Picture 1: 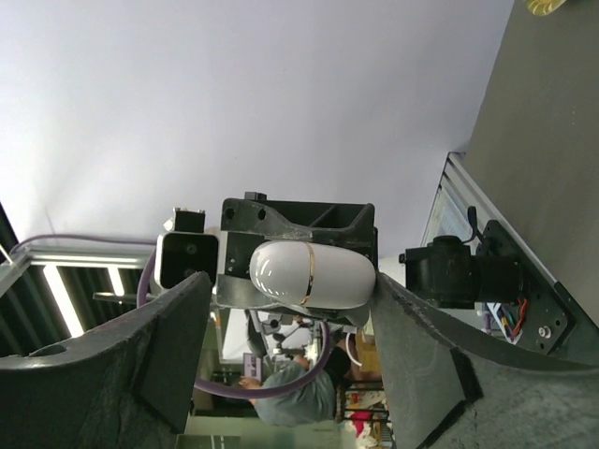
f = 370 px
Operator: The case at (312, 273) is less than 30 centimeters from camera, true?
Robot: yes
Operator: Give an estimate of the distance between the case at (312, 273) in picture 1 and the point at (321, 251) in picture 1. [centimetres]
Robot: 1.0
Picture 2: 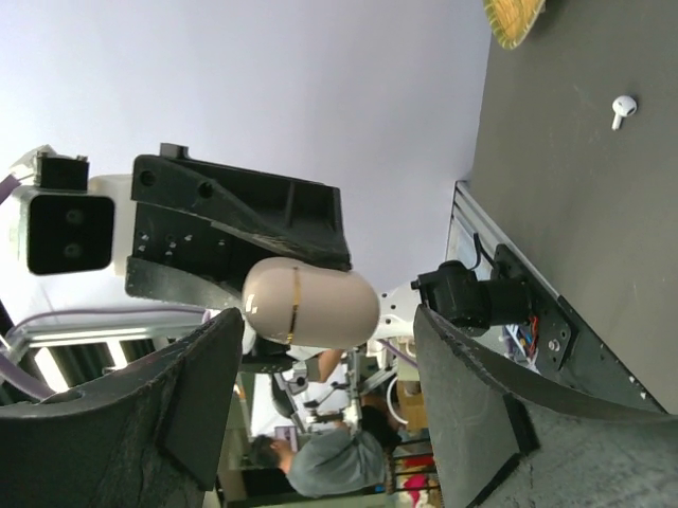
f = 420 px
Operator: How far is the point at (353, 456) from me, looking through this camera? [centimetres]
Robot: 264.8
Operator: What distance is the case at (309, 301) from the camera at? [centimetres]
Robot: 12.6
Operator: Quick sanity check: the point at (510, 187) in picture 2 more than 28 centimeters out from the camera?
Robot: yes
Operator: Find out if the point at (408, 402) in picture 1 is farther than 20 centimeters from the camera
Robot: no
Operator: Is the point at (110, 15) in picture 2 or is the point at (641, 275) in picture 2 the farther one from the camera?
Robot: point at (110, 15) in picture 2
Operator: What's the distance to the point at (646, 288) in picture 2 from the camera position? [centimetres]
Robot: 36.1
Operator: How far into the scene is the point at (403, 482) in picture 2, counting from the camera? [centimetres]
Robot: 275.4
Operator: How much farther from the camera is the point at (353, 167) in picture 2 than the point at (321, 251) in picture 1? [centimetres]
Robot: 61.6
